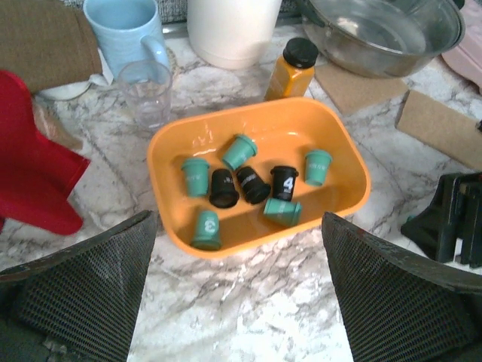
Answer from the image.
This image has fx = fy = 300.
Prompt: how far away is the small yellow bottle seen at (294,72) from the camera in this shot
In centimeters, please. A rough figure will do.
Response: 37 centimeters

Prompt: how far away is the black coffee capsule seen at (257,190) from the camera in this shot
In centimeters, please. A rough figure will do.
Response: 35 centimeters

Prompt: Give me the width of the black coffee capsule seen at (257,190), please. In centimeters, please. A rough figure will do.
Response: 3 centimeters

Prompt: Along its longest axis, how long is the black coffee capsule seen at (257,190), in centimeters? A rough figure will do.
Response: 5 centimeters

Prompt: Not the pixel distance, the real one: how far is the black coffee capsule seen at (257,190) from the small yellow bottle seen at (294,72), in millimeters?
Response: 159 millimeters

